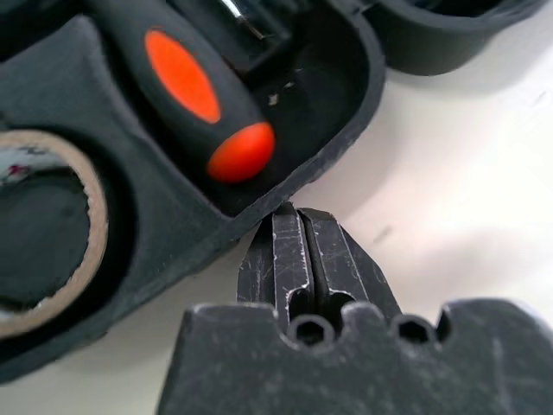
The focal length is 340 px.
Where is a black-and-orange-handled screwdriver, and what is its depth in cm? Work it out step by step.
Location: (190, 96)
Endpoints: (150, 102), (218, 54)
Size in pixels = sqrt((218 - 150)**2 + (102 - 54)**2) = 83 px
Physical size ~ 2.5 cm
Distance = focal length * physical size / size in pixels = 340 * 2.5 / 83 = 10.2 cm
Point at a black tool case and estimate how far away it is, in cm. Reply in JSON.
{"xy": [342, 147], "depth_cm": 8.6}
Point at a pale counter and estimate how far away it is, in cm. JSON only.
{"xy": [466, 172], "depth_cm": 11.3}
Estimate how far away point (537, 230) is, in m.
0.11
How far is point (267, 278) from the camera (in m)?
0.07
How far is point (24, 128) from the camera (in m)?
0.10
